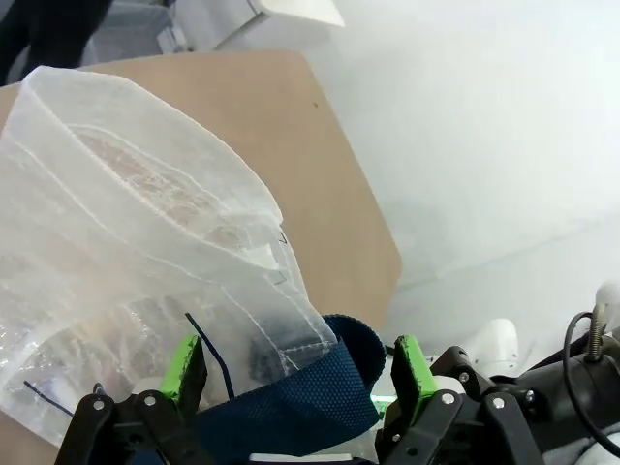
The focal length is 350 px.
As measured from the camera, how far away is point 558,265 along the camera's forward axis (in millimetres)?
1273

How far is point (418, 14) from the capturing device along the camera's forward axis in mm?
1021

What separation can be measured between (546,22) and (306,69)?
92.8 centimetres

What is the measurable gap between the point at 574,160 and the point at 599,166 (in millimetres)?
114

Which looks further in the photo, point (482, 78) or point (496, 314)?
point (496, 314)

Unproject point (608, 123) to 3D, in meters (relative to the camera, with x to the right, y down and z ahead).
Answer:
(1.089, -0.475, 0.917)

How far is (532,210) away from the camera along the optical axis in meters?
1.21

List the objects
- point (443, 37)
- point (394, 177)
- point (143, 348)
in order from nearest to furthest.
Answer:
1. point (143, 348)
2. point (443, 37)
3. point (394, 177)

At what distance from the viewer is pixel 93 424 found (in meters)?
0.07

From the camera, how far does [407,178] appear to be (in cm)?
135.6

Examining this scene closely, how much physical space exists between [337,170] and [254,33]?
0.94 m

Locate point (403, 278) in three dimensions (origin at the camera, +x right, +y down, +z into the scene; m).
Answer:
(0.407, 0.130, 1.608)

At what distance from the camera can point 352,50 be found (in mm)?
1174

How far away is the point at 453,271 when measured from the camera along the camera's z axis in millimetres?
1491

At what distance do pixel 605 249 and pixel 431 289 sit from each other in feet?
2.77

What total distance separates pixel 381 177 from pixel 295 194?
2.929 feet

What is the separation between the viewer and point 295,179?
23.20 inches

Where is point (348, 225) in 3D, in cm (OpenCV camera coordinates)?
(6.3, -5.2, 70.0)

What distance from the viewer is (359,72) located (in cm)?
120.8

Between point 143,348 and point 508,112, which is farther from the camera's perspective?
point 508,112

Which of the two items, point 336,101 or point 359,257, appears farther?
point 336,101

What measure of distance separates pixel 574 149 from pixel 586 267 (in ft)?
1.76

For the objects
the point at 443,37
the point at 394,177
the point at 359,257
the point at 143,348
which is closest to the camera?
the point at 143,348
